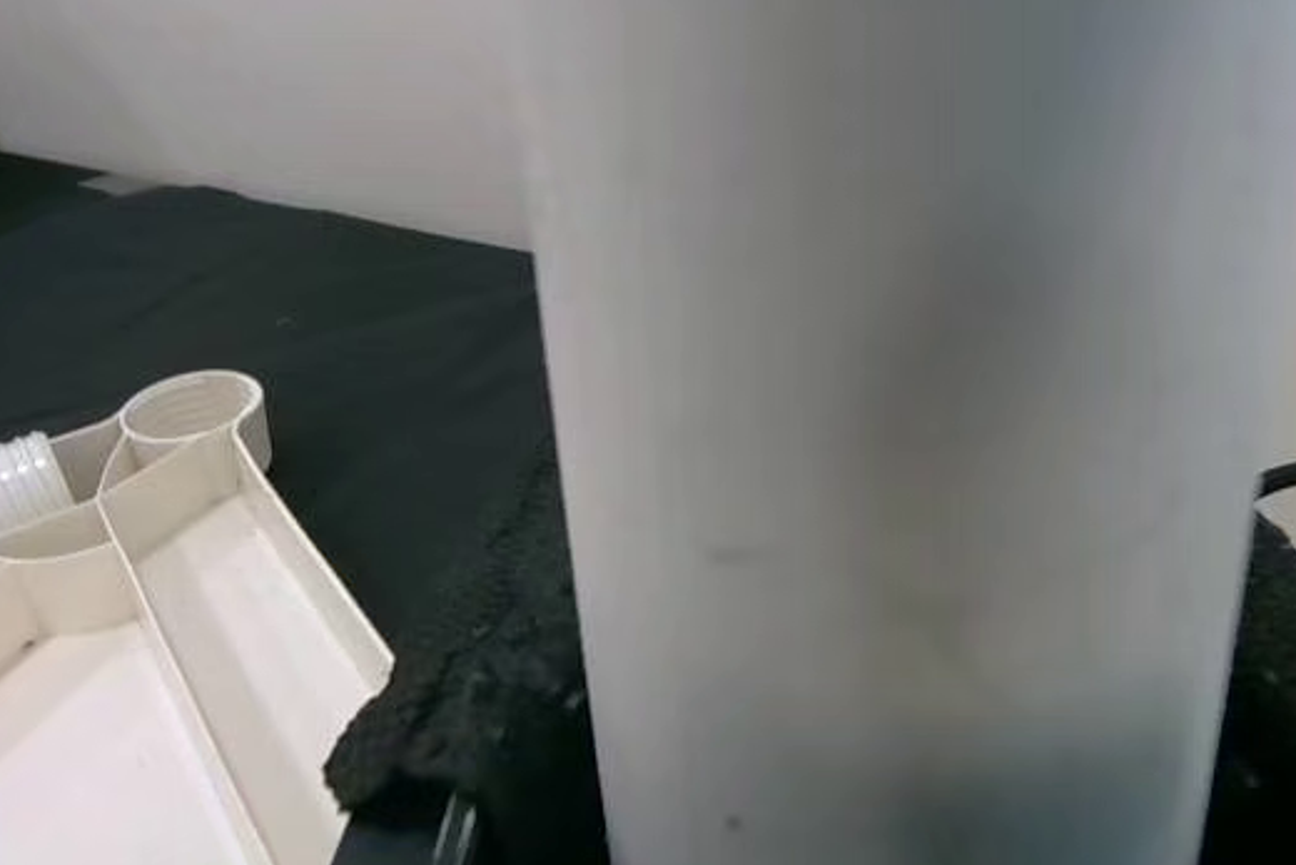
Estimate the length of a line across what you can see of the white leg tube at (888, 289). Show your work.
Real span ≈ 4.1 cm
Edges: (542, 289), (1279, 289)
Span in pixels = 1279 − 542 = 737 px
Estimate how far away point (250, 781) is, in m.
0.29
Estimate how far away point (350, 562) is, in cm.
40.4
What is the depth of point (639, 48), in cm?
4.9
